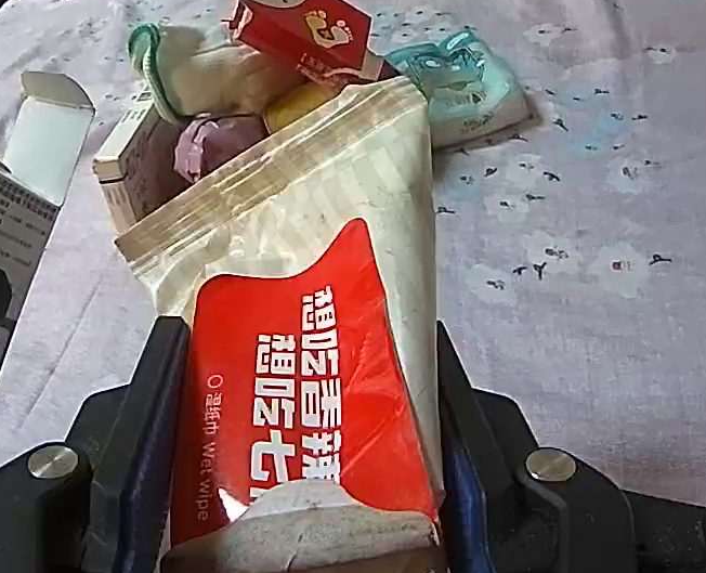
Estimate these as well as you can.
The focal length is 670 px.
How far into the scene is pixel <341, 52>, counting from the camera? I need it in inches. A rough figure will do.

Looks like 11 in.

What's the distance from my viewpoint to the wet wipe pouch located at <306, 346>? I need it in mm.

It's about 101 mm away.

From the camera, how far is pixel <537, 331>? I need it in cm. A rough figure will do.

Maybe 23 cm.

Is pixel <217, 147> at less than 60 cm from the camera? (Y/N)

Y

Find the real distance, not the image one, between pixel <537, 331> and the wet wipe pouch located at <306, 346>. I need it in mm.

About 147 mm.

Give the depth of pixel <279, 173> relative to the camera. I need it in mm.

About 130 mm from the camera.

